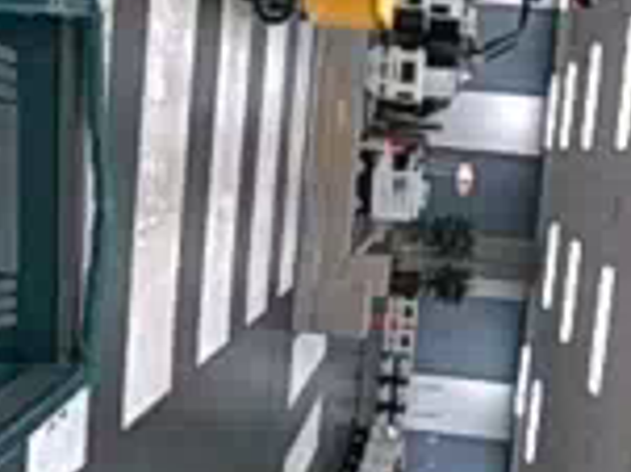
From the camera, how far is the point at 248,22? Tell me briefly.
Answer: About 14.8 feet from the camera.
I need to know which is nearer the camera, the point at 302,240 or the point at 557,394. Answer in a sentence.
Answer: The point at 302,240 sits closer.
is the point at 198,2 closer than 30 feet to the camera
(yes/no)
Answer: yes
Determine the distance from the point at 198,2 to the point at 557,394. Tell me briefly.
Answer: Best guess: 27.4 feet.
